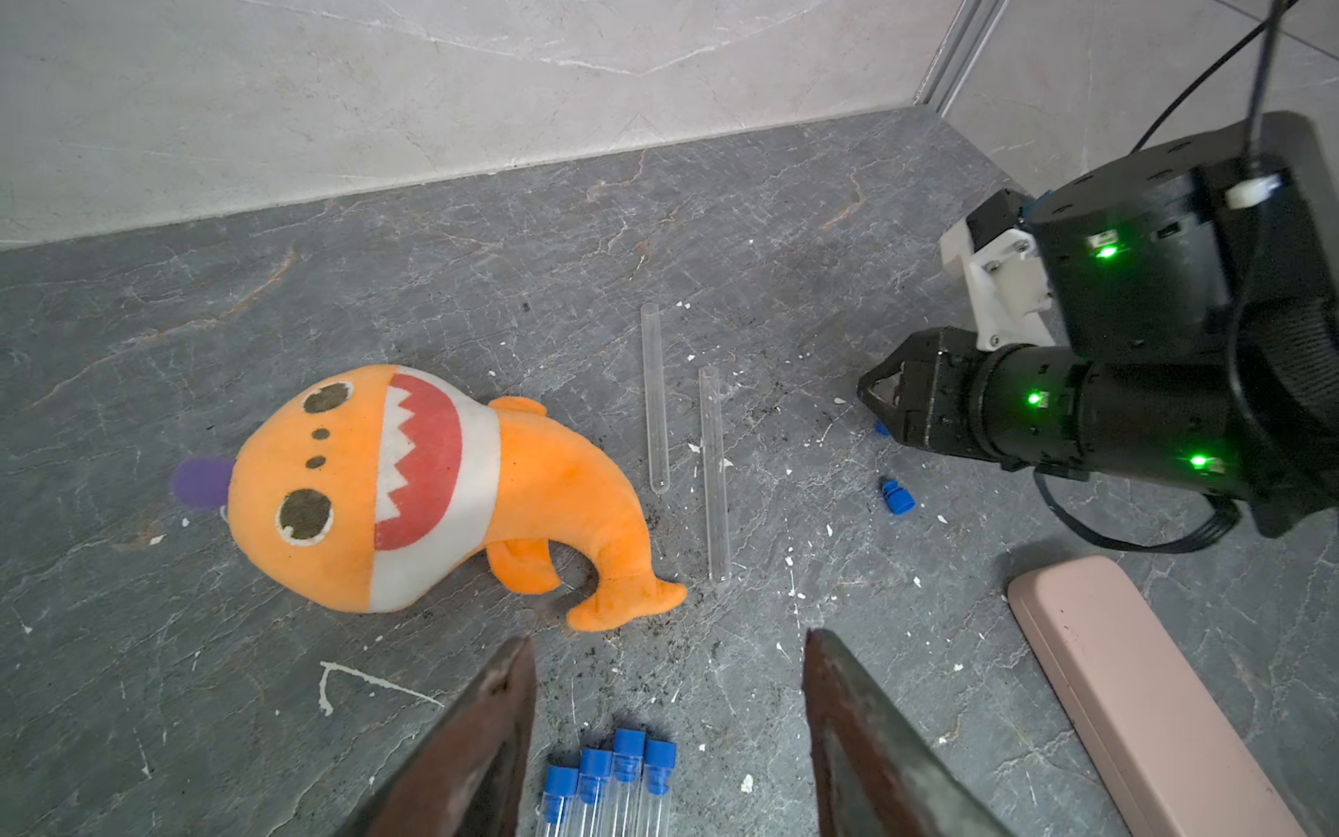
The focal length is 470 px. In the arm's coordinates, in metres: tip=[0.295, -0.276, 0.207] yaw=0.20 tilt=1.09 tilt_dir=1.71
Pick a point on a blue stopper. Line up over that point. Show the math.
Blue stopper: pixel (629, 747)
Going straight down, the gripper lands at: (628, 719)
Gap right in the picture ≈ 0.001 m
Gap up in the picture ≈ -0.012 m
Picture right, in the arm's axes = (cos(yaw), sin(yaw)) = (cos(0.20), sin(0.20)) = (0.980, 0.199)
Picture up, in the arm's axes = (-sin(yaw), cos(yaw)) = (-0.199, 0.980)
Move = gap right × picture right + gap up × picture up = 0.001 × (0.980, 0.199) + (-0.012) × (-0.199, 0.980) = (0.003, -0.012) m
New position = tip + move = (0.295, -0.276) + (0.003, -0.012) = (0.298, -0.288) m
Length of the move = √(0.003² + (-0.012)²) = 0.012 m
Lined up already (within 0.02 m)? 0.012 < 0.02, so yes
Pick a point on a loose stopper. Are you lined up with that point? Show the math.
Loose stopper: pixel (896, 496)
Going straight down, the gripper lands at: (628, 719)
Gap right in the picture ≈ 0.178 m
Gap up in the picture ≈ 0.121 m
Picture right, in the arm's axes = (cos(yaw), sin(yaw)) = (cos(0.20), sin(0.20)) = (0.980, 0.199)
Picture up, in the arm's axes = (-sin(yaw), cos(yaw)) = (-0.199, 0.980)
Move = gap right × picture right + gap up × picture up = 0.178 × (0.980, 0.199) + 0.121 × (-0.199, 0.980) = (0.150, 0.154) m
New position = tip + move = (0.295, -0.276) + (0.150, 0.154) = (0.445, -0.122) m
Length of the move = √(0.150² + 0.154²) = 0.215 m
Lined up (within 0.02 m)? 0.215 ≥ 0.02, so no
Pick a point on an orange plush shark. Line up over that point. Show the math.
Orange plush shark: pixel (406, 492)
Going straight down, the gripper lands at: (628, 719)
Gap right in the picture ≈ -0.112 m
Gap up in the picture ≈ 0.080 m
Picture right, in the arm's axes = (cos(yaw), sin(yaw)) = (cos(0.20), sin(0.20)) = (0.980, 0.199)
Picture up, in the arm's axes = (-sin(yaw), cos(yaw)) = (-0.199, 0.980)
Move = gap right × picture right + gap up × picture up = -0.112 × (0.980, 0.199) + 0.080 × (-0.199, 0.980) = (-0.126, 0.056) m
New position = tip + move = (0.295, -0.276) + (-0.126, 0.056) = (0.169, -0.220) m
Length of the move = √((-0.126)² + 0.056²) = 0.138 m
Lined up already (within 0.02 m)? 0.138 ≥ 0.02, so no
